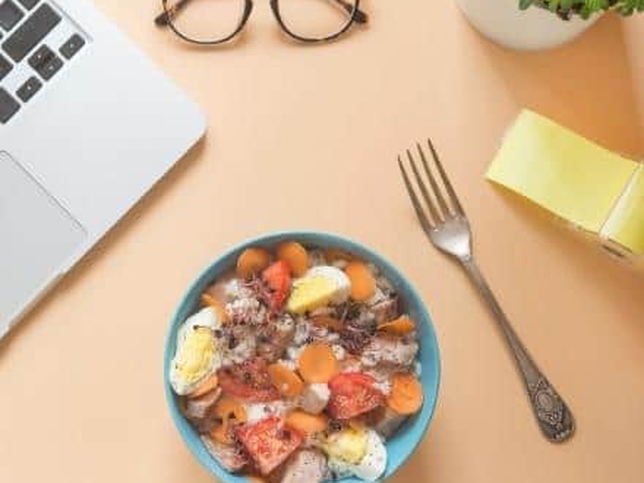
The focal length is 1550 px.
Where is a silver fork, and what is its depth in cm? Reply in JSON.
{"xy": [458, 248], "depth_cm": 93.8}
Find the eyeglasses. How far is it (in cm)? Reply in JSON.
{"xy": [234, 3], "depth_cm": 96.1}
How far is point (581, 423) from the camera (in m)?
0.940
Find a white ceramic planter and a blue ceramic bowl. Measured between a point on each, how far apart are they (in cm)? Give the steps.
White ceramic planter: pixel (505, 8), depth ≈ 91.6 cm
Blue ceramic bowl: pixel (394, 445), depth ≈ 88.9 cm
Difference in the image plane ≈ 26.4 cm
Depth difference = 91.6 - 88.9 = 2.7 cm
Total distance = √(difference in the image plane² + depth difference²) = √(26.4² + 2.7²) = 26.5 cm
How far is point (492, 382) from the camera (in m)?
0.939
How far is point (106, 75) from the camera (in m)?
0.932
